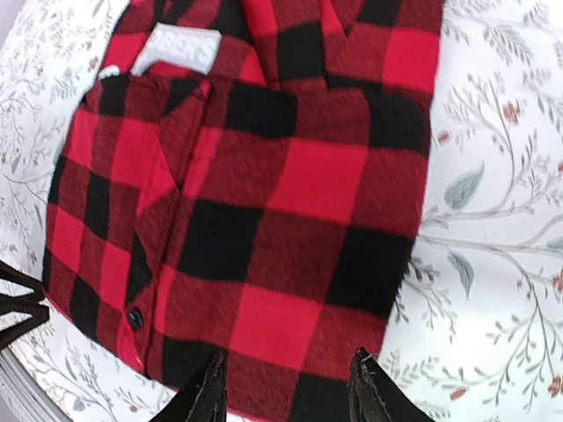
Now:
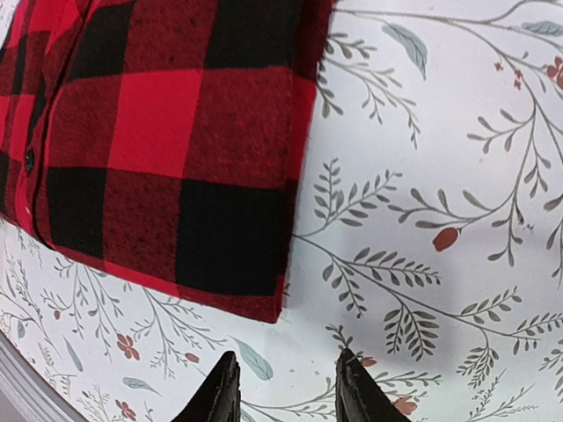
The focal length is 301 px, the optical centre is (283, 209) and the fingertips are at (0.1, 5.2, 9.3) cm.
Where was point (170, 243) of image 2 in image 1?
[285, 405]
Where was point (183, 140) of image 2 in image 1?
[302, 347]
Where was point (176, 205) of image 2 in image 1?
[293, 385]
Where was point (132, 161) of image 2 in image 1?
[254, 350]
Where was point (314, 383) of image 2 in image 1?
out of view
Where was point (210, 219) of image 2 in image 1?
[319, 395]
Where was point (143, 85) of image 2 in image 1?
[266, 299]
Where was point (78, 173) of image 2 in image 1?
[198, 348]
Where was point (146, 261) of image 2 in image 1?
[263, 412]
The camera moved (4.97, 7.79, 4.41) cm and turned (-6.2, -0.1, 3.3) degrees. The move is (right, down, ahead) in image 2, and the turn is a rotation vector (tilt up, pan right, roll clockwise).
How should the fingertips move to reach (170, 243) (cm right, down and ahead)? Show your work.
In image 1: (285, 405)
Lens distortion: too large to triangulate
Estimated depth ≈ 10.7 cm
Right of the camera ≈ -4.2 cm
Down from the camera ≈ 1.3 cm
From the fingertips = (right, down, depth) − fingertips = (-4.2, 1.3, 10.7) − (0.1, 5.2, 9.3) = (-4.3, -3.9, 1.4) cm
Would closing now pinch that exact spot? no
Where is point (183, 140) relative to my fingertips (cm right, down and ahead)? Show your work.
In image 1: (302, 347)
Lens distortion: too large to triangulate
Estimated depth ≈ 10.3 cm
Right of the camera ≈ -3.6 cm
Down from the camera ≈ -2.5 cm
From the fingertips = (right, down, depth) − fingertips = (-3.6, -2.5, 10.3) − (0.1, 5.2, 9.3) = (-3.7, -7.7, 1.0) cm
Would closing now pinch that exact spot? no
